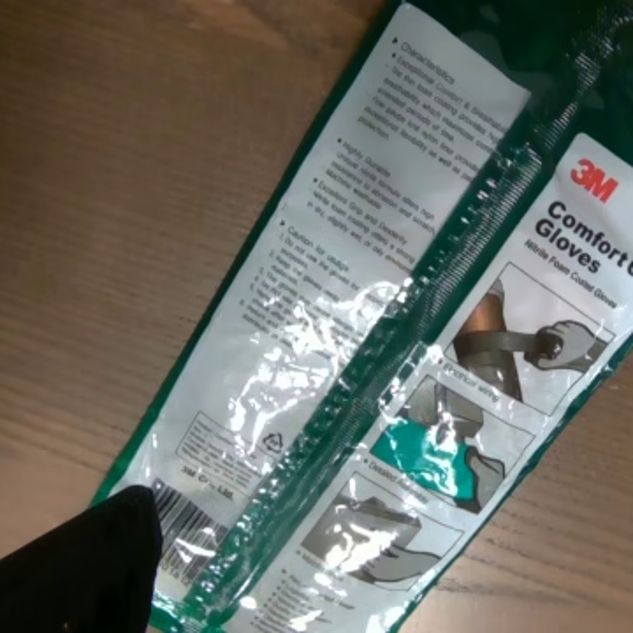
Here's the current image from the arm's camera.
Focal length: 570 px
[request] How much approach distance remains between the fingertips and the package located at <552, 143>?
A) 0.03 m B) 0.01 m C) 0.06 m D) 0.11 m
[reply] D)
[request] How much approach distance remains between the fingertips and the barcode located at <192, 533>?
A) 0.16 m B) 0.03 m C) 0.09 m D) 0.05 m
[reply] C)
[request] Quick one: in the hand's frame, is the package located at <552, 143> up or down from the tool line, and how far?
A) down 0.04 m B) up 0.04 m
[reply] B)
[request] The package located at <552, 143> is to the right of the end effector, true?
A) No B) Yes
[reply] B)
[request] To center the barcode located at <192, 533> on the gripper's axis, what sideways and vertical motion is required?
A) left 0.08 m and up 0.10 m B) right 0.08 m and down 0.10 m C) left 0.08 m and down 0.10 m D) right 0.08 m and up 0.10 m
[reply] C)
